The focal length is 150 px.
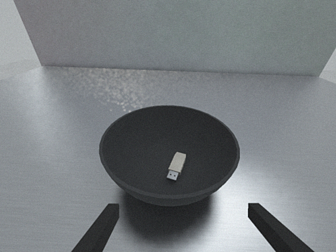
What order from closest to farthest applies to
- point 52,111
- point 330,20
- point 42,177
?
1. point 42,177
2. point 52,111
3. point 330,20

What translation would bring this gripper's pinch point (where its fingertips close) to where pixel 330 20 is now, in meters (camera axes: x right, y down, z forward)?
(0.536, -0.411, 0.409)

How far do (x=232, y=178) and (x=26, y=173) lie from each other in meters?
0.27

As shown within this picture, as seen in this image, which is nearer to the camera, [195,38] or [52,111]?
[52,111]

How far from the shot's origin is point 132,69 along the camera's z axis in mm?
633

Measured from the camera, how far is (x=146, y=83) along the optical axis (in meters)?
0.49

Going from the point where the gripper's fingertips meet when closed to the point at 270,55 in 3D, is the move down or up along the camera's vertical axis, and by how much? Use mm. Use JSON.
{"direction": "up", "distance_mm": 325}

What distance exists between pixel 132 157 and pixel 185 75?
45.3cm

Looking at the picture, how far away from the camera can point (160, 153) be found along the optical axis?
22.7 centimetres

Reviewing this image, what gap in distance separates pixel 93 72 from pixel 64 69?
0.13 meters

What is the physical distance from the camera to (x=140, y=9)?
0.52 m

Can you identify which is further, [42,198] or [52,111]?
[52,111]

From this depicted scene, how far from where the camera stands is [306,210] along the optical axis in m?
0.17

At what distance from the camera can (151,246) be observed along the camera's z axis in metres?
0.14

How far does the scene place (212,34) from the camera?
0.55 meters

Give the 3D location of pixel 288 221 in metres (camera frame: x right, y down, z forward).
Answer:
(0.125, 0.099, 0.157)

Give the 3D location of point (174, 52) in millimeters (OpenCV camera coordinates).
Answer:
(26, -285, 590)

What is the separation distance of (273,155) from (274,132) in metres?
0.07

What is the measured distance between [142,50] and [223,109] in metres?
0.42

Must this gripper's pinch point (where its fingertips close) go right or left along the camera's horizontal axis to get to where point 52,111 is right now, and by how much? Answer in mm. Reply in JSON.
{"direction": "left", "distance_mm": 262}

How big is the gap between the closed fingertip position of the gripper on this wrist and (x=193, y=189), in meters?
0.08

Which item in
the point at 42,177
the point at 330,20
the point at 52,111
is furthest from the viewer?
the point at 330,20

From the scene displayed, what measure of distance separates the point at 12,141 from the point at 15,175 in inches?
3.52

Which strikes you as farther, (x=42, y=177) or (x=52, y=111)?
(x=52, y=111)

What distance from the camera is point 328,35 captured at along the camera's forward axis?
1.749 ft

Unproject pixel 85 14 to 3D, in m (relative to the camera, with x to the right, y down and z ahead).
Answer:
(-0.290, -0.394, 0.535)

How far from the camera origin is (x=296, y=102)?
0.40m
